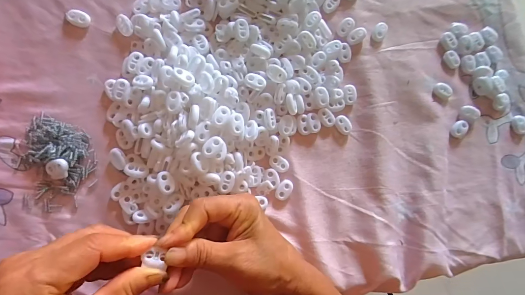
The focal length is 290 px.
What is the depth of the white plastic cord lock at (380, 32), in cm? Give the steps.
Edge pixels: (384, 22), (375, 41)
Actual size ≈ 2.4 cm
Size in pixels = √((384 − 375)² + (41 − 22)²) = 21 px
Depth = focal length × actual size ÷ size in pixels = 290 × 2.4 ÷ 21 = 33.1 cm
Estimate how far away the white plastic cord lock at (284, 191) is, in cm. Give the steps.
Edge pixels: (290, 180), (278, 199)
Actual size ≈ 2.3 cm
Size in pixels = √((290 − 278)² + (199 − 180)²) = 22 px
Depth = focal length × actual size ÷ size in pixels = 290 × 2.3 ÷ 22 = 30.3 cm
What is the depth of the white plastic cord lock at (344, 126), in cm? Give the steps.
Edge pixels: (343, 115), (343, 134)
Actual size ≈ 2.1 cm
Size in pixels = 134 − 115 = 19 px
Depth = focal length × actual size ÷ size in pixels = 290 × 2.1 ÷ 19 = 32.1 cm
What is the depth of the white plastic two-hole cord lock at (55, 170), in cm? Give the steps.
Edge pixels: (45, 168), (68, 168)
Actual size ≈ 2.3 cm
Size in pixels = 68 − 45 = 23 px
Depth = focal length × actual size ÷ size in pixels = 290 × 2.3 ÷ 23 = 29.0 cm
